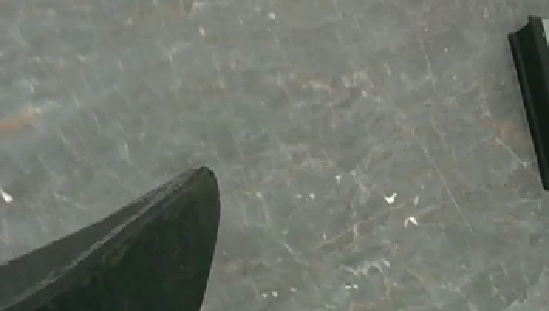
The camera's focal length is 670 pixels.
In this picture, how far from the camera is the point at x=175, y=209?
(A) 27.7 cm (B) 12.9 cm (C) 59.5 cm
(B) 12.9 cm
How far do you reckon the point at x=203, y=11 is from the point at x=545, y=222?
(A) 16.2 cm (B) 34.0 cm (C) 3.6 cm (D) 7.7 cm
(B) 34.0 cm
Please determine how far apart the point at x=19, y=65 and the point at x=175, y=209 are.
(A) 40.7 cm (B) 59.6 cm (C) 27.8 cm (D) 87.3 cm
(A) 40.7 cm
Guess how far the point at x=203, y=11 is from the lens.
(A) 214.5 cm (B) 135.8 cm (C) 54.4 cm (D) 86.0 cm
(C) 54.4 cm
please estimate depth for the point at x=362, y=232
(A) 7.2 cm (B) 13.9 cm (C) 26.9 cm (D) 52.1 cm
(D) 52.1 cm
Need depth of the point at x=466, y=181 from the camera.
(A) 55.5 cm (B) 12.5 cm (C) 26.4 cm
(A) 55.5 cm
The point at x=13, y=33 from the point at x=362, y=232, distance?
(A) 28.7 cm (B) 56.7 cm
(A) 28.7 cm
